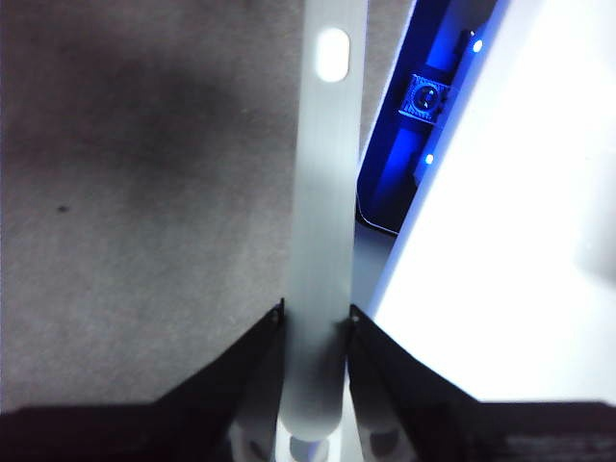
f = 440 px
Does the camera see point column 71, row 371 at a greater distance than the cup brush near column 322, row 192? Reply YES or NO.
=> YES
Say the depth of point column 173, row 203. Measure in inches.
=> around 9.9in
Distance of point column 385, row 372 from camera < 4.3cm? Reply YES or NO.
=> NO
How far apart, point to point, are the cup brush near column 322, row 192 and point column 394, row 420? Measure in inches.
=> around 2.2in
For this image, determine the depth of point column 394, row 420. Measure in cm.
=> around 8.2cm
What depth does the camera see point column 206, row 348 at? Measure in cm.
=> around 27.4cm
